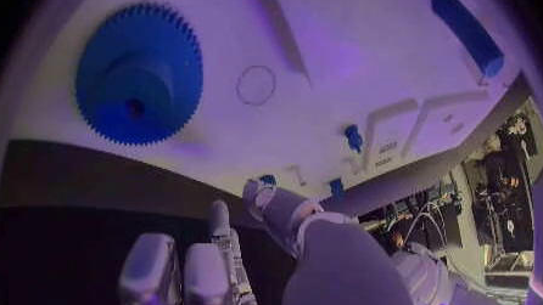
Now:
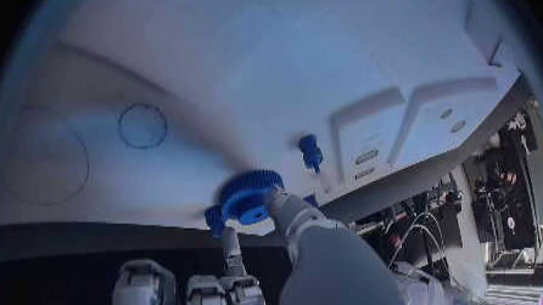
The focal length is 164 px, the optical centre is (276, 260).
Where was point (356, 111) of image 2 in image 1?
[386, 112]
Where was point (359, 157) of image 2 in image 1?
[383, 147]
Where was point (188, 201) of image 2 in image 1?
[251, 164]
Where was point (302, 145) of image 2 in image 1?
[347, 132]
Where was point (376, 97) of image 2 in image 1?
[400, 104]
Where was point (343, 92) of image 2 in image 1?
[381, 99]
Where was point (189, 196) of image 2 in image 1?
[255, 159]
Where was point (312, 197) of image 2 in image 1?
[338, 180]
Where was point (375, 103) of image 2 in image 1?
[399, 108]
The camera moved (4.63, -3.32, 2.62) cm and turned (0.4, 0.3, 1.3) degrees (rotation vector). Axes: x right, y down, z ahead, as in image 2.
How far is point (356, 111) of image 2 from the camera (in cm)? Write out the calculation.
In image 1: (386, 112)
Lens distortion: too large to triangulate
Depth ~ 7.9 cm
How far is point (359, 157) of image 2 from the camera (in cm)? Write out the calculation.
In image 1: (383, 147)
Lens distortion: too large to triangulate
Depth ~ 12.6 cm
